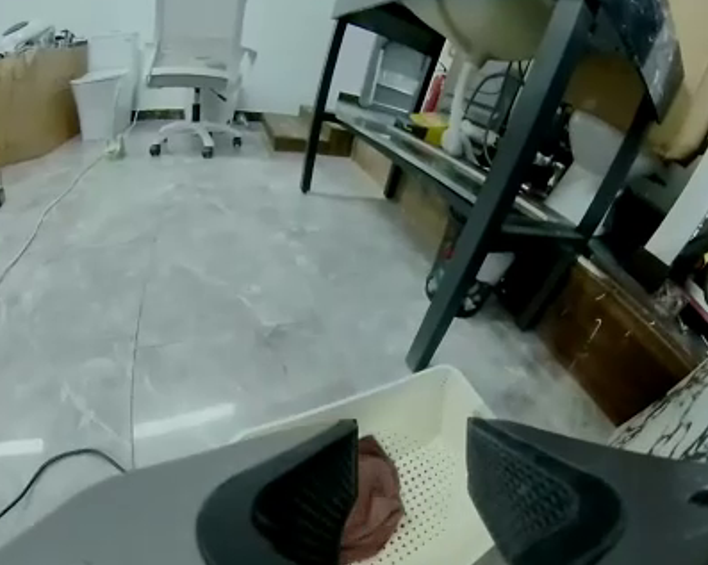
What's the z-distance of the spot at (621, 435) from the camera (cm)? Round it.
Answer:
It's roughly 42 cm from the lens.
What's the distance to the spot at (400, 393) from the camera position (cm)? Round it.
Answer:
I'd estimate 38 cm.
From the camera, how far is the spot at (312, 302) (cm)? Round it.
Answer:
Depth: 69 cm.
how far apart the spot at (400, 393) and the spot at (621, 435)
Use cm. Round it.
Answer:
Roughly 65 cm.
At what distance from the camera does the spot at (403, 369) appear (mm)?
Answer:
Roughly 579 mm from the viewpoint.
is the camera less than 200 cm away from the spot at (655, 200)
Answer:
yes
